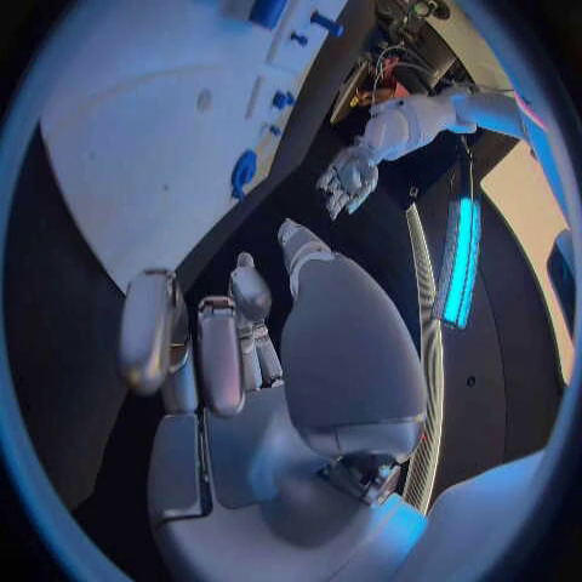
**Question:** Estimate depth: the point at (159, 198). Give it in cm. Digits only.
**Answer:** 12.5

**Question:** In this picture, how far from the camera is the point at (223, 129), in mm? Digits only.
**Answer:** 153

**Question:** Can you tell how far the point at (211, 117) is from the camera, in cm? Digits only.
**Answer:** 12.2

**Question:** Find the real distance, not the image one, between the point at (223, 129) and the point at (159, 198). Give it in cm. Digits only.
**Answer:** 10.2

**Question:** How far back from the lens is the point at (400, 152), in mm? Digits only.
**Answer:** 286

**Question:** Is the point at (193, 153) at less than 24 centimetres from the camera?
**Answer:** Yes.

